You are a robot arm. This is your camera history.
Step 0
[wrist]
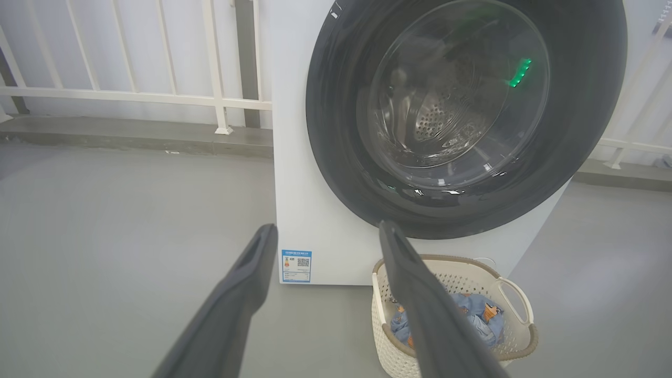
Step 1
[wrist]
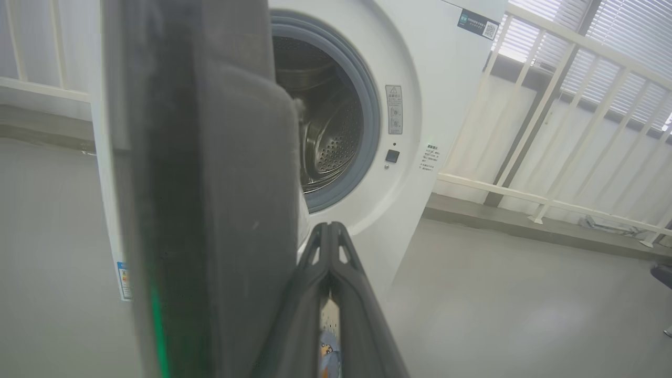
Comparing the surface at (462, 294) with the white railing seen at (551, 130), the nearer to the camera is the surface at (462, 294).
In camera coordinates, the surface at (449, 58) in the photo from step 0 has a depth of 41.0 cm.
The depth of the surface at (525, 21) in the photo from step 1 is 116.5 cm.
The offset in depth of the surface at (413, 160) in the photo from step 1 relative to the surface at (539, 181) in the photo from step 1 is -114.3 cm.
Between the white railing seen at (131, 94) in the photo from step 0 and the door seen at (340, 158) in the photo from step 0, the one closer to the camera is the door.
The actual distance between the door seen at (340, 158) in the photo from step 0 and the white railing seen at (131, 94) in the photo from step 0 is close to 135.6 cm.
